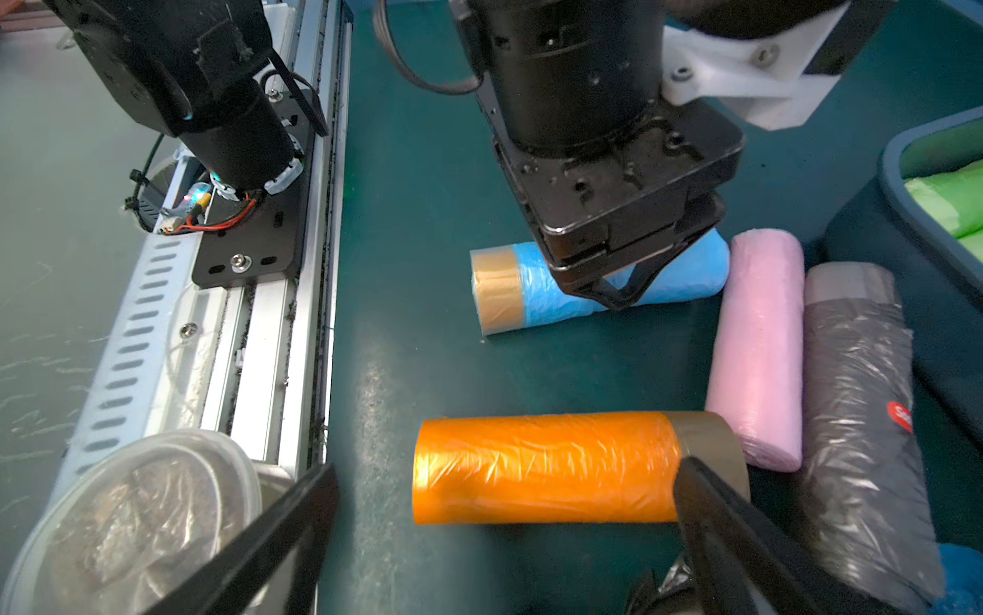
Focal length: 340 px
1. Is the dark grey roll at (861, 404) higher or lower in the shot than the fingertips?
higher
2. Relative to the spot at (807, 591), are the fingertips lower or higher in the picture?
higher
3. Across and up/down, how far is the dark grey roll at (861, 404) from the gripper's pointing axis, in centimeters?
17.5 right, then 3.1 down
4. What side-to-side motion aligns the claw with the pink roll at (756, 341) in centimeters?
14.1 right
